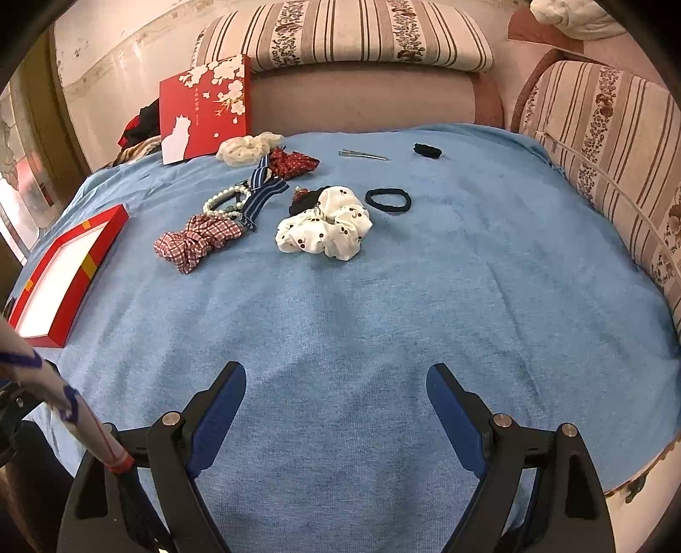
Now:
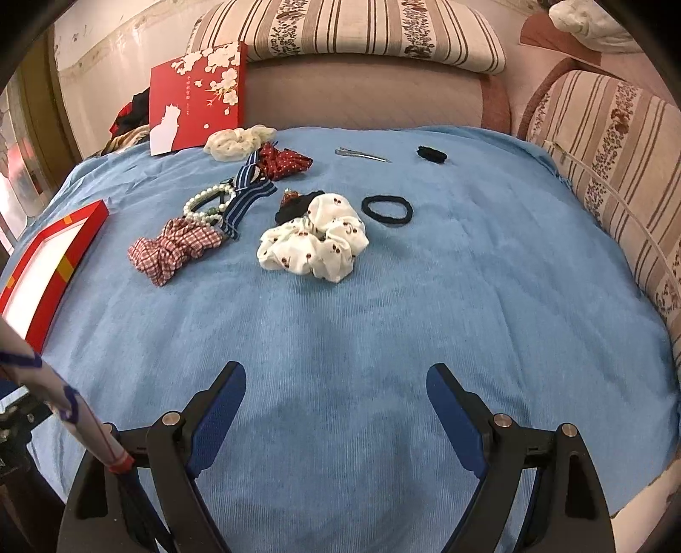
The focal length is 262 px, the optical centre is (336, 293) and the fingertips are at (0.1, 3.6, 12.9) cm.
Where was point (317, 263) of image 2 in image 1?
[329, 242]
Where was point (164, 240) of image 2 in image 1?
[189, 233]
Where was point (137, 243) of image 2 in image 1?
[163, 237]
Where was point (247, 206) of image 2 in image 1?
[262, 202]
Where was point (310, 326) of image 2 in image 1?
[323, 295]
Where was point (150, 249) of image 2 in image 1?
[176, 241]
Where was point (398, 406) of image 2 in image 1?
[403, 358]
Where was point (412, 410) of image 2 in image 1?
[415, 363]
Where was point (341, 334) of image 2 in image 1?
[351, 302]
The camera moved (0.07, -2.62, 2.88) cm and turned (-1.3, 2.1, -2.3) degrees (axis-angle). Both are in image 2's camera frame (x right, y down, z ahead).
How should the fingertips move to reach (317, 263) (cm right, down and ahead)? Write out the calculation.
Match in image 1: (329, 242)
Lens distortion: small
Without the rotation = (329, 242) rotated by (1.3, -2.1, 2.3) degrees = (322, 235)
Shift in y = 235 − 263 = -28 px
Pixels from centre = 235 − 293 = -58 px
Depth = (focal length × move down − pixels from centre × move ahead) ÷ shift = (262 × (-2.62) − (-58) × 2.88) ÷ (-28) = (-686.44 − (-167.04)) ÷ (-28) = -519.4 ÷ (-28) = 18.6 cm
Right of the camera = (x − centre x) × depth ÷ focal length = (317 − 336) × 18.6 ÷ 262 = -1.3 cm
Down from the camera = (y − centre y) × depth ÷ focal length = (263 − 293) × 18.6 ÷ 262 = -2.1 cm
Offset = (right, down, depth) − fingertips = (-1.3, -2.1, 18.6) − (0.1, 3.6, 12.9) = (-1.4, -5.7, 5.7) cm
If I closed now, would that point be between the fingertips? no
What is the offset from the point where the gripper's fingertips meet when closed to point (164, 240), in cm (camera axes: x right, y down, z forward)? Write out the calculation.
Match in image 1: (189, 233)
Lens distortion: too large to triangulate
Estimated depth ≈ 20.2 cm
Right of the camera ≈ -16.0 cm
Down from the camera ≈ -4.9 cm
Offset = (right, down, depth) − fingertips = (-16.0, -4.9, 20.2) − (0.1, 3.6, 12.9) = (-16.1, -8.5, 7.3) cm
If I closed now, would that point be between the fingertips? no
